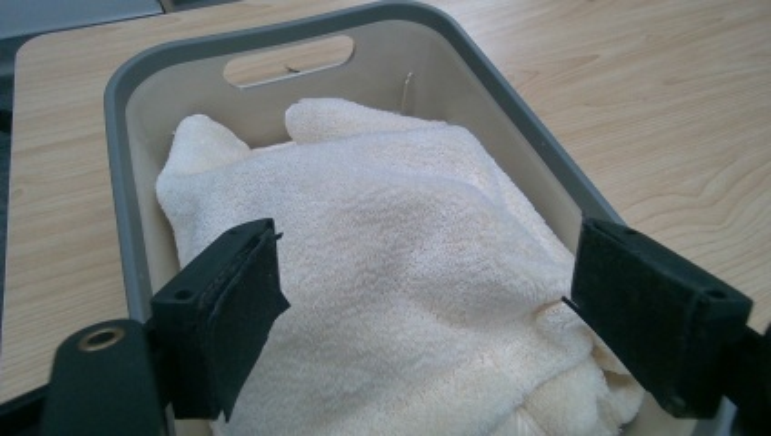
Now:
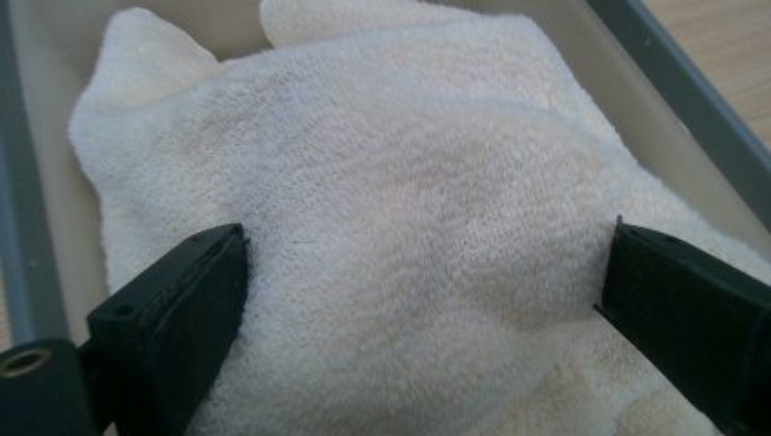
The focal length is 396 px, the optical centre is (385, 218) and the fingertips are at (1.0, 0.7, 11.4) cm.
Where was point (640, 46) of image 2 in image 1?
[539, 145]
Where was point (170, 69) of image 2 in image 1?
[219, 154]
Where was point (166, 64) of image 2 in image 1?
[217, 151]
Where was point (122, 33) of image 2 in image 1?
[189, 131]
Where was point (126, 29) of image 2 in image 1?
[191, 128]
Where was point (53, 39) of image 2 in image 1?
[143, 134]
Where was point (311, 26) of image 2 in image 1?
[321, 127]
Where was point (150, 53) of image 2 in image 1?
[207, 144]
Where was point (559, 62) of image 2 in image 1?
[484, 155]
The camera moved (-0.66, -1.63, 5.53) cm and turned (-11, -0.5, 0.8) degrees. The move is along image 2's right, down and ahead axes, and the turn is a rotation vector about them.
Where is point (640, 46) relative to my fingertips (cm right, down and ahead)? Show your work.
Same point in image 1: (539, 145)
Lens distortion: small
Without the rotation = (539, 145) rotated by (11, 0.5, -0.8) degrees = (550, 60)
Parallax in x = 550 − 640 = -90 px
Pixels from centre = 550 − 385 = 165 px
Depth = (focal length × move right − pixels from centre × move ahead) / parallax = (396 × (-0.66) − 165 × 5.53) / (-90) = (-261.36 − 912.45) / (-90) = -1173.81 / (-90) = 13.0 cm
Right of the camera = (x − centre x) × depth / focal length = (640 − 385) × 13.0 / 396 = 8.4 cm
Down from the camera = (y − centre y) × depth / focal length = (46 − 218) × 13.0 / 396 = -5.6 cm
From the fingertips = (right, down, depth) − fingertips = (8.4, -5.6, 13.0) − (1.0, 0.7, 11.4) = (7.4, -6.3, 1.6) cm
If I closed now, would that point be between the fingertips? no
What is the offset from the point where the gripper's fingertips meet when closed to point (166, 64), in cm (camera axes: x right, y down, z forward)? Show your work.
Same point in image 1: (217, 151)
Lens distortion: small
Without the rotation = (217, 151) rotated by (11, 0.5, -0.8) degrees = (211, 72)
Parallax in x = 211 − 166 = 45 px
Pixels from centre = 211 − 385 = -174 px
Depth = (focal length × move right − pixels from centre × move ahead) / parallax = (396 × (-0.66) − (-174) × 5.53) / 45 = (-261.36 − (-962.22)) / 45 = 700.86 / 45 = 15.6 cm
Right of the camera = (x − centre x) × depth / focal length = (166 − 385) × 15.6 / 396 = -8.6 cm
Down from the camera = (y − centre y) × depth / focal length = (64 − 218) × 15.6 / 396 = -6.1 cm
From the fingertips = (right, down, depth) − fingertips = (-8.6, -6.1, 15.6) − (1.0, 0.7, 11.4) = (-9.6, -6.8, 4.2) cm
If I closed now, would that point be between the fingertips? no
